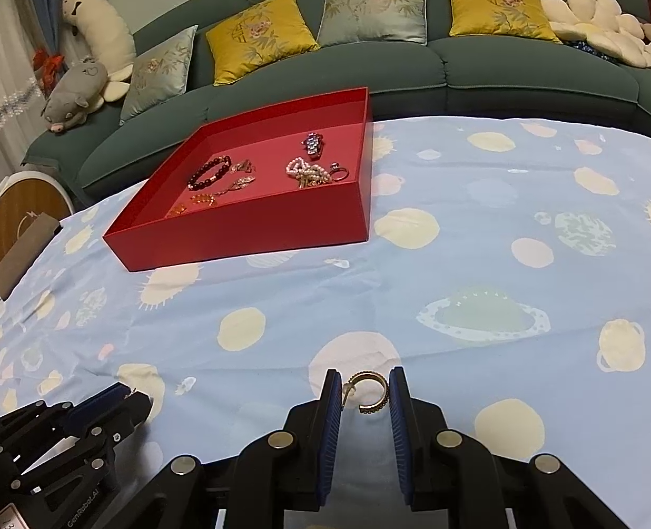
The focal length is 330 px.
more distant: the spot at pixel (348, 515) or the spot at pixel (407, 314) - the spot at pixel (407, 314)
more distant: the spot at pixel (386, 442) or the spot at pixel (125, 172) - the spot at pixel (125, 172)
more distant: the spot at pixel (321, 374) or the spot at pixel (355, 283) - the spot at pixel (355, 283)
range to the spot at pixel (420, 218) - 0.229 m
